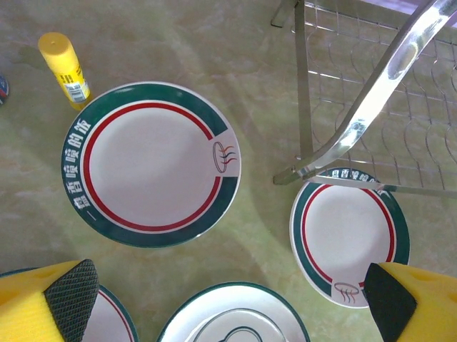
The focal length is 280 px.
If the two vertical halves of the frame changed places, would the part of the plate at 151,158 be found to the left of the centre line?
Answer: no
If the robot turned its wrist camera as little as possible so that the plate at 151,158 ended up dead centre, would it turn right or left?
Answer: left
